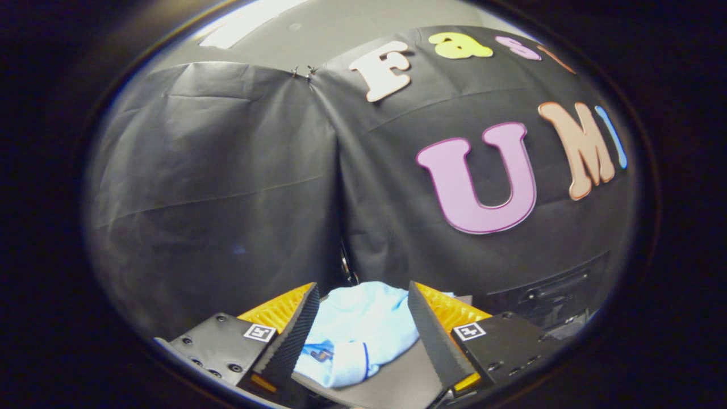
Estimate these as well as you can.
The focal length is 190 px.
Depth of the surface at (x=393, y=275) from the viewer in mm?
586 mm
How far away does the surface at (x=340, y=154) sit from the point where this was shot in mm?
586 mm
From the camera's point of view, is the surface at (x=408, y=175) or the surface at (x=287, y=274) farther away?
the surface at (x=408, y=175)
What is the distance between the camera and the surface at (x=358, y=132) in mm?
564 mm
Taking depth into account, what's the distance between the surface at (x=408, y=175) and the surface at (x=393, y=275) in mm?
371 mm
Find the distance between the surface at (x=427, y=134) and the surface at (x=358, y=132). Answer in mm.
233 mm
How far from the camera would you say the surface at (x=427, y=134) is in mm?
447 mm
